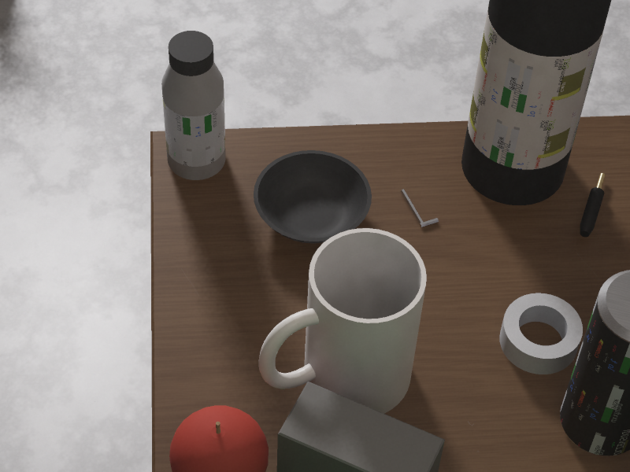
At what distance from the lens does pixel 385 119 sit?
2093mm

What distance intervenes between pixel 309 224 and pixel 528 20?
0.22 meters

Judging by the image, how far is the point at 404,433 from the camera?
825mm

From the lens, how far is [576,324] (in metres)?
0.93

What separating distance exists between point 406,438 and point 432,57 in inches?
55.69

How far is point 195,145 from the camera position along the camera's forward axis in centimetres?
98.9

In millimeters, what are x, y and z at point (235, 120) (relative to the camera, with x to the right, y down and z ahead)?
(-117, -170, 2082)

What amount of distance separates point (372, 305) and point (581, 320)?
148 mm

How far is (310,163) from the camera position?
39.85 inches

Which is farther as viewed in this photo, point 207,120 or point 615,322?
point 207,120

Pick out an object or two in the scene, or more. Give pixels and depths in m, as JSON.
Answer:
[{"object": "bowl", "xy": [312, 196], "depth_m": 1.008}, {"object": "hex key", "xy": [416, 212], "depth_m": 1.003}]

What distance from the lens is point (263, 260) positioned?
3.204 feet

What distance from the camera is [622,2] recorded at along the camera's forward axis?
2.27 metres

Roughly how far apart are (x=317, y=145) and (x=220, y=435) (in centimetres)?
28.8

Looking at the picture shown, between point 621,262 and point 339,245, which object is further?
point 621,262

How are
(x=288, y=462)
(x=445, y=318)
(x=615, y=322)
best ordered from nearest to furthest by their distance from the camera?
1. (x=615, y=322)
2. (x=288, y=462)
3. (x=445, y=318)

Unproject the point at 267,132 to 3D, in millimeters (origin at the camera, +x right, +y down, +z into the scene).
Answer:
(-35, -77, 1049)

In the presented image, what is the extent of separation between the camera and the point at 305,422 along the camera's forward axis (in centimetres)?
82.7
